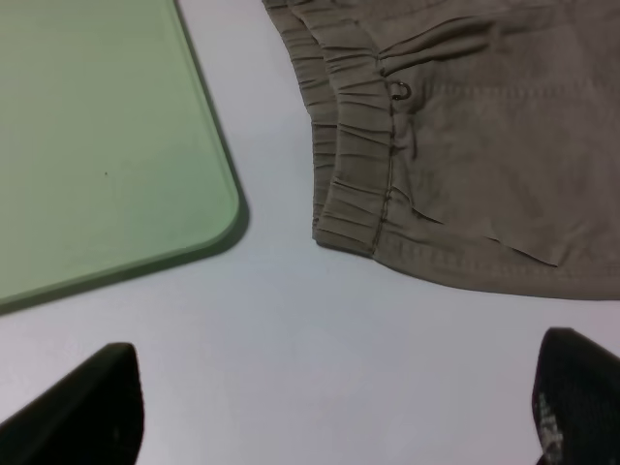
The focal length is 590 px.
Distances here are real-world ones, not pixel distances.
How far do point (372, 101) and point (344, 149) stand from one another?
0.154 feet

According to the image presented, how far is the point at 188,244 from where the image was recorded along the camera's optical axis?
1.288ft

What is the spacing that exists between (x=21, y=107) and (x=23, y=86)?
0.022m

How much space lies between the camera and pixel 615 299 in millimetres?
379

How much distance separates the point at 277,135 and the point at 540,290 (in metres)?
0.216

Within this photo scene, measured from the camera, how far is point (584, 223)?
0.404 m

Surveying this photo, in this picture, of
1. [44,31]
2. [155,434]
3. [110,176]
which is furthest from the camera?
[44,31]

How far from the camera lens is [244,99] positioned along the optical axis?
1.536 ft

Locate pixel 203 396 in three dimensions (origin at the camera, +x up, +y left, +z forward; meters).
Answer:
(-0.096, 0.061, 0.343)

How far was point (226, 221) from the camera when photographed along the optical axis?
0.403m

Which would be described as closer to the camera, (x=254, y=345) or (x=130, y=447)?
(x=130, y=447)

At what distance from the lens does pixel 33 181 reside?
41.9 centimetres

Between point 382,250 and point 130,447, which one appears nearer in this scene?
point 130,447

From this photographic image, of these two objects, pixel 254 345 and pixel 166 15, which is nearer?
pixel 254 345

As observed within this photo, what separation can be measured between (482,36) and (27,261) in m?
0.373

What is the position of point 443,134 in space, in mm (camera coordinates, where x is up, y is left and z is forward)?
(72, -100, 440)

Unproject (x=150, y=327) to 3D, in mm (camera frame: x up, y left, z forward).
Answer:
(-60, 98, 365)

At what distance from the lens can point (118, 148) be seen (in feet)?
1.432

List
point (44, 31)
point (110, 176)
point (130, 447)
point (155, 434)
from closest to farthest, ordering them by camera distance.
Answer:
point (130, 447), point (155, 434), point (110, 176), point (44, 31)

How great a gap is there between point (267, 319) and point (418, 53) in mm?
238

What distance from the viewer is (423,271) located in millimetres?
385

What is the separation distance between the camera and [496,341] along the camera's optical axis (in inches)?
14.29

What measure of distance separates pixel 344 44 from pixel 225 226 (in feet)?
0.576
